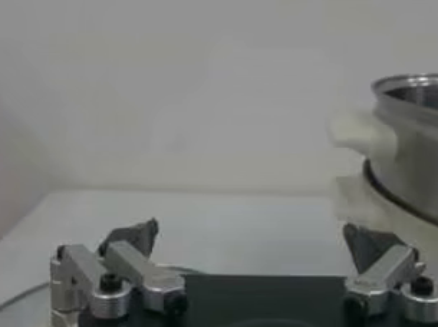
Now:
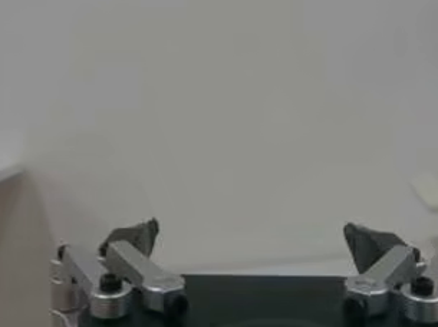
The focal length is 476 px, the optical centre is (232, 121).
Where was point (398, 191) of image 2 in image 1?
[324, 140]
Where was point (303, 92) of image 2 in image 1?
[249, 27]
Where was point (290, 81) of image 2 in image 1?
[238, 13]
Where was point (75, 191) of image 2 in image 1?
out of view
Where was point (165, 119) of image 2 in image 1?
[104, 32]
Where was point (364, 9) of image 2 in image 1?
out of view
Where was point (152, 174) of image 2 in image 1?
[83, 86]
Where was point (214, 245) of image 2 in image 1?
[137, 167]
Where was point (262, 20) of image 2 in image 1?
out of view
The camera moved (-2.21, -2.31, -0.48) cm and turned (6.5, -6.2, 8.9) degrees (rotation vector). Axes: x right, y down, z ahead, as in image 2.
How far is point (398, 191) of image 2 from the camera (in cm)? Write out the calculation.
In image 1: (324, 140)
Lens distortion: small
With the camera's turn undone = (324, 140) rotated by (-6.5, 6.2, -8.9) degrees = (386, 176)
Shift in y = 176 − 191 = -15 px
Pixels from centre = 176 − 121 = 55 px
Depth = (focal length × move down − pixels from centre × move ahead) ÷ shift = (476 × (-2.31) − 55 × (-0.48)) ÷ (-15) = (-1099.56 − (-26.4)) ÷ (-15) = -1073.16 ÷ (-15) = 71.5 cm
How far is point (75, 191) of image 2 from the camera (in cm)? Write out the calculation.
In image 1: out of view, so can't triangulate
Depth ≈ 77.7 cm
